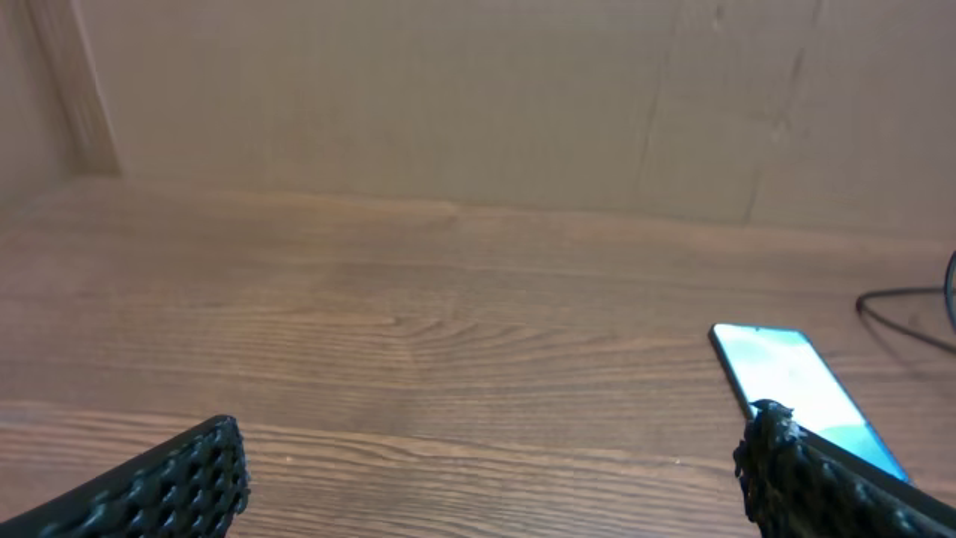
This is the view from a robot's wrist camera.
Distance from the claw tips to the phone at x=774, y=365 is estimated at 0.350 m.
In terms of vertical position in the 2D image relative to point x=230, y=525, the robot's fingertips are further up.
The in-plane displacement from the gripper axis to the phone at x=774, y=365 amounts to 0.222 m to the right and 0.152 m down.
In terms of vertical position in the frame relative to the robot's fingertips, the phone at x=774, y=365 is further up.
